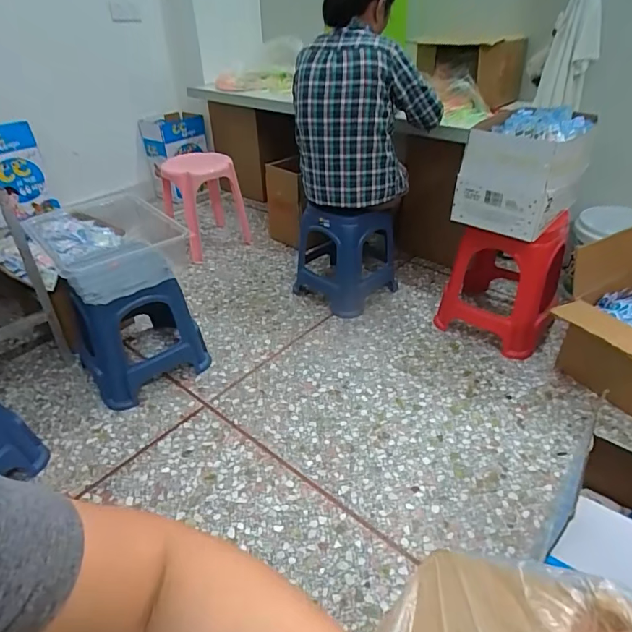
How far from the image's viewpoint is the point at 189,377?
1556 millimetres

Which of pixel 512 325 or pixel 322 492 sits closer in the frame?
pixel 322 492

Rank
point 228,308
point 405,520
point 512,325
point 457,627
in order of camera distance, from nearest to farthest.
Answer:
point 457,627 → point 405,520 → point 512,325 → point 228,308

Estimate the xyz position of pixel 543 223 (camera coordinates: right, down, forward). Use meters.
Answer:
(0.689, -0.279, 1.366)

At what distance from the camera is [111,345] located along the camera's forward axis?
5.057 ft

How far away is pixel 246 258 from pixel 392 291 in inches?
29.16

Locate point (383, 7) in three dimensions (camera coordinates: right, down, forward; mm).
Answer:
(211, -964, 1409)

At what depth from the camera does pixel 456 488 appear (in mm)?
1200

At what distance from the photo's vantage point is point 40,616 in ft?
0.70

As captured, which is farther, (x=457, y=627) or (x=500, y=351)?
(x=500, y=351)

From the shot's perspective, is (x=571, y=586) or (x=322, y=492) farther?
(x=322, y=492)

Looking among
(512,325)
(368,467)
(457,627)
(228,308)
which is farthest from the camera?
(228,308)

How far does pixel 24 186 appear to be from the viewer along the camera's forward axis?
90.74 inches

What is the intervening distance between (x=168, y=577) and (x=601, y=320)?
1387 millimetres

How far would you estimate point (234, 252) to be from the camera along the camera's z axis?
92.15 inches

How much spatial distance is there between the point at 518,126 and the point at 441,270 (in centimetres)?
78.1

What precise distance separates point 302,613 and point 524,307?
5.060ft

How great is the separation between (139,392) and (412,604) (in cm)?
129.9

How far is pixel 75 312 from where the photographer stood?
1461 millimetres

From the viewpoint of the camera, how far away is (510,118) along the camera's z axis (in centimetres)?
145.3

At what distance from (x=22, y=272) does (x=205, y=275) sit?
788 millimetres

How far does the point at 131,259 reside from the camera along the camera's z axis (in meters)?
1.36

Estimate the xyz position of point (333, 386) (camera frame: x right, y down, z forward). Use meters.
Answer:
(0.060, 0.238, 1.520)
